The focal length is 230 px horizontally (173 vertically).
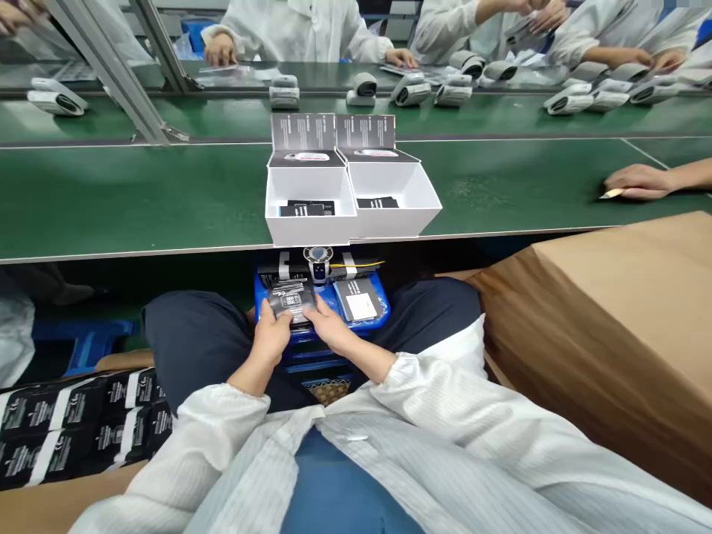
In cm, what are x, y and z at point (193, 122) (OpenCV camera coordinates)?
(-49.1, -58.3, 61.6)

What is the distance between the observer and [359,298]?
48.9cm

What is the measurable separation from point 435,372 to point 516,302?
0.22 meters

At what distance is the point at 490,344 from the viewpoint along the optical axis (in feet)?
1.73

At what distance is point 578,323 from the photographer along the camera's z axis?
36.0 cm

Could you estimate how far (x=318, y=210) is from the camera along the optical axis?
0.38m

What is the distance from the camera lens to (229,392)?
0.27m

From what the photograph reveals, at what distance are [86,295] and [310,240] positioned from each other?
110.5 cm

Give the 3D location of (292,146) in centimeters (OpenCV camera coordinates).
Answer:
(-11.7, -29.3, 40.3)

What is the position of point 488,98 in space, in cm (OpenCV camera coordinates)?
(55.2, -94.4, 105.0)

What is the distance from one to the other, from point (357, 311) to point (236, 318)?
0.766 feet

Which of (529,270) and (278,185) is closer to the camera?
(278,185)

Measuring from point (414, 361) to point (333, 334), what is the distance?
0.392 feet

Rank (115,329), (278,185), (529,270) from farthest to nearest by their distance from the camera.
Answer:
1. (115,329)
2. (529,270)
3. (278,185)

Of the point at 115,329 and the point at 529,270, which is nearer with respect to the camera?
the point at 529,270

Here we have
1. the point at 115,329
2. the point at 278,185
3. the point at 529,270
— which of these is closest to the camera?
the point at 278,185

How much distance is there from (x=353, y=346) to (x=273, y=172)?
357mm

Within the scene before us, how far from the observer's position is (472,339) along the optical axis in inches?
16.22

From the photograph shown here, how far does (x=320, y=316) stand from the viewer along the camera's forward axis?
1.255 ft

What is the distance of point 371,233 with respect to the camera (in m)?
0.38

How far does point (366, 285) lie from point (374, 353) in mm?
199

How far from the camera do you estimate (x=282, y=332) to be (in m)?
0.34
